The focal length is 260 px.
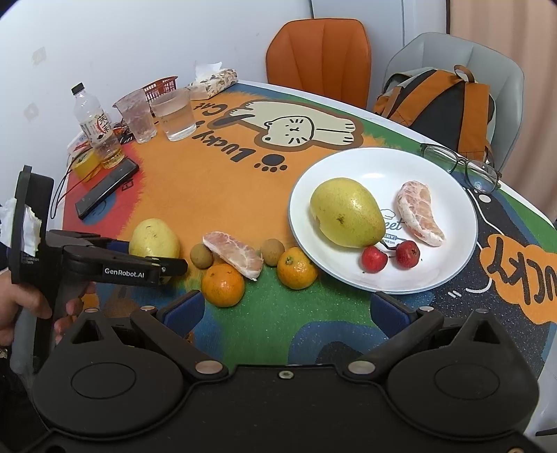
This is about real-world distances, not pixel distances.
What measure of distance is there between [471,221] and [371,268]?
124 millimetres

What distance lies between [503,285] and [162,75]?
3.592ft

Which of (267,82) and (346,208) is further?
(267,82)

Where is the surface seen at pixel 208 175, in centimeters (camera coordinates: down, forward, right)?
(-8.7, 40.0, -12.4)

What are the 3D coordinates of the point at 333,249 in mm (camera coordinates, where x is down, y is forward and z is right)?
(20, 261, 48)

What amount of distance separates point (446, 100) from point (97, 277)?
75.5 centimetres

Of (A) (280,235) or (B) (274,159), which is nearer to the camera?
(A) (280,235)

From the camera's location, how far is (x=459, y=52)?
511 mm

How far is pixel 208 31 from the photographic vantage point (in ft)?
2.500

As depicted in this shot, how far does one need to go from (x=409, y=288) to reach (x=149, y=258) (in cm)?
22.7

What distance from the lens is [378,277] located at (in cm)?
23.2

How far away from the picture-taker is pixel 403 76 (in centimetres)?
62.7

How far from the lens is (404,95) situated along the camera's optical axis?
1.909 feet

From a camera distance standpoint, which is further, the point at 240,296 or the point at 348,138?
the point at 348,138

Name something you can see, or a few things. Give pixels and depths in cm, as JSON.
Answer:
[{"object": "peeled pomelo segment", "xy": [419, 212], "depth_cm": 25.6}, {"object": "white plate", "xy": [452, 268], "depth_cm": 19.7}]

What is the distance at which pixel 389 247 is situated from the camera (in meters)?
0.243

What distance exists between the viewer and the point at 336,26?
0.838 metres

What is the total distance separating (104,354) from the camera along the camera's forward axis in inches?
1.94
